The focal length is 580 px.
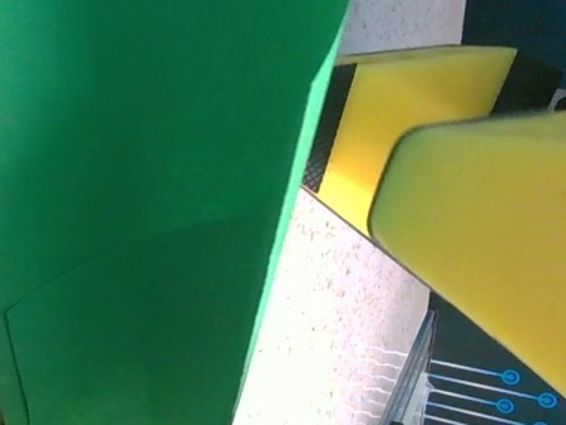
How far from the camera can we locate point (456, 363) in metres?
0.682

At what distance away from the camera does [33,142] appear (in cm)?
7.3

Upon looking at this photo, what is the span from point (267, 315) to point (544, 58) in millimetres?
517

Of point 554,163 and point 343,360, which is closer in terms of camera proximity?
point 554,163

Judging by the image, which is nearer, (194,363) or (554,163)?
(554,163)

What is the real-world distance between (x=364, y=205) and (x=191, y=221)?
61 millimetres

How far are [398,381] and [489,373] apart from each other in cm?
23.7

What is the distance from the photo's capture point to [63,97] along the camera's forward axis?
0.248ft

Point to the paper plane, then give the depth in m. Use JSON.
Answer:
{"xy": [122, 166], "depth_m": 0.084}

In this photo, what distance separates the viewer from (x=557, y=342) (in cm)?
6.9

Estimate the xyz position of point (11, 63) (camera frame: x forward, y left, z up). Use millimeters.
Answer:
(69, 33, 18)

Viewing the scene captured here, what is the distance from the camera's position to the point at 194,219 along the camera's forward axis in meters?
0.088

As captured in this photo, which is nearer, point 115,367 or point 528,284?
point 528,284

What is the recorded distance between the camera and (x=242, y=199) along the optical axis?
0.085 meters

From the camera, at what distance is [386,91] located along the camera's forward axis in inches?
5.29

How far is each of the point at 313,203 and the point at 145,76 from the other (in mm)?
129

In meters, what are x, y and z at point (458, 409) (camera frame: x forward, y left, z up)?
(0.691, -0.203, -0.231)

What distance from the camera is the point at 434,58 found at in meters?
0.139
